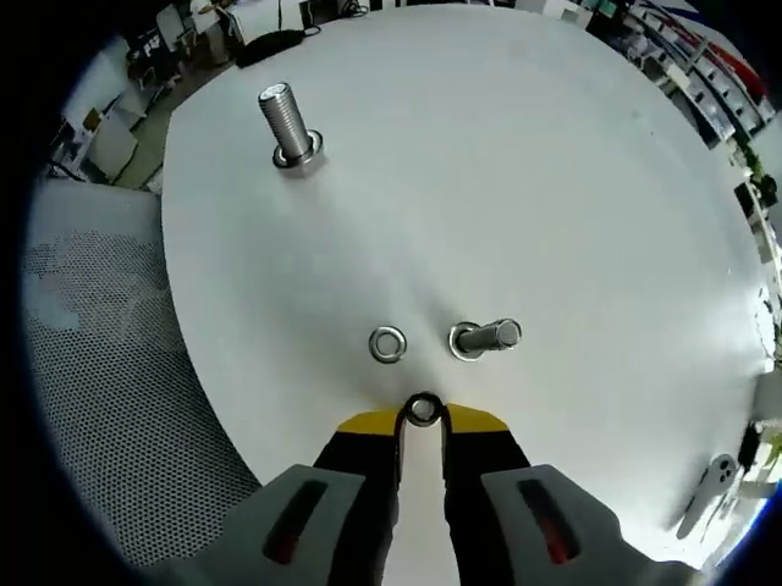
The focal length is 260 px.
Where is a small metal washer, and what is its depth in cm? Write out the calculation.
Pixel: (386, 330)
Edges: (369, 344), (406, 344)
Size in the image = 406 - 369 = 37 px
Actual size ≈ 1.9 cm
Depth = focal length · actual size / size in the image = 260 · 1.9 / 37 = 13.4 cm
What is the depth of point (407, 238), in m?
0.143
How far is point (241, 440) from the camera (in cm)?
11.2
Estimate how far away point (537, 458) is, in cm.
11.6
